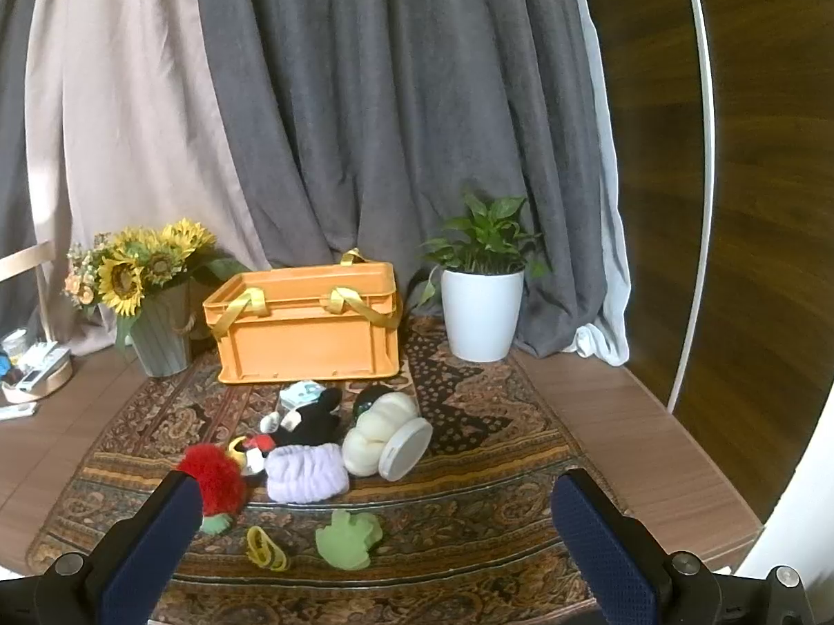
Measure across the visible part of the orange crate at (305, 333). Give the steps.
Real size ≈ 29.0 cm
Edges: (212, 334), (399, 317)
Size in pixels = √((399 − 212)² + (334 − 317)²) = 188 px
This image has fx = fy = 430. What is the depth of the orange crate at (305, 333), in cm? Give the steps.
Distance = focal length × real size / size in pixels = 430 × 29.0 / 188 = 66.3 cm
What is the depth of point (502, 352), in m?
0.700
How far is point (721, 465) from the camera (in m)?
0.392
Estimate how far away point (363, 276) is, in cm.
76.4
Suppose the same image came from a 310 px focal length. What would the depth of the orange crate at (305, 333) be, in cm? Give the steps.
Distance = focal length × real size / size in pixels = 310 × 29.0 / 188 = 47.8 cm
